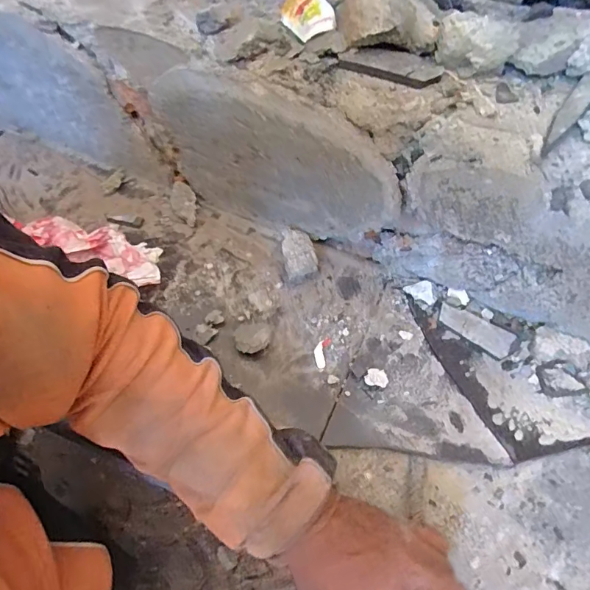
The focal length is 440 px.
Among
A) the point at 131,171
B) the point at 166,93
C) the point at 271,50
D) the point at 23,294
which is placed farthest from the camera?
the point at 131,171

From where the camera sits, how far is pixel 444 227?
396mm

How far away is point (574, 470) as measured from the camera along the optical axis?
37.2cm

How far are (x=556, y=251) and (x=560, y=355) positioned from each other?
114 millimetres

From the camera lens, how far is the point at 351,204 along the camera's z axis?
42.9 cm

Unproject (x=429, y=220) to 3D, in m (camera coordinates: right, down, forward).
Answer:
(0.122, -0.067, 0.401)

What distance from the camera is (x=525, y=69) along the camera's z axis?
367 millimetres

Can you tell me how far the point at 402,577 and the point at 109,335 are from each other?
0.790ft

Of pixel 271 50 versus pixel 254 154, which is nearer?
pixel 271 50

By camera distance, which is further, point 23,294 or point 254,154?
point 254,154

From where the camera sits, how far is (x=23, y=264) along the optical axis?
233 mm

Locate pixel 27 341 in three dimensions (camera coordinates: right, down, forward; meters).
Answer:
(-0.135, 0.024, 0.226)

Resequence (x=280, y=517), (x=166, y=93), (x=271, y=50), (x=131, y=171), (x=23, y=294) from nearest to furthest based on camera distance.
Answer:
(x=23, y=294), (x=280, y=517), (x=271, y=50), (x=166, y=93), (x=131, y=171)

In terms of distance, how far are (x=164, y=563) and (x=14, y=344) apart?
0.379 m

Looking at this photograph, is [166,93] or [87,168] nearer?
[166,93]

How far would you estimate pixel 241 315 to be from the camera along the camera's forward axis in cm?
45.4

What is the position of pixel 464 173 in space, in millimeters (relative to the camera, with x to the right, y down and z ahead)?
(131, -93, 343)

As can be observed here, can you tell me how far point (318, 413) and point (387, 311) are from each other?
130 mm

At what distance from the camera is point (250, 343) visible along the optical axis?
41.9 cm

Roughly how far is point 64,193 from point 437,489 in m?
0.520

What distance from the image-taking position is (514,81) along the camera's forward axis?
36.9 centimetres

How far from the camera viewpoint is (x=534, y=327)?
17.25 inches

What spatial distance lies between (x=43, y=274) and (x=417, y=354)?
32.2cm
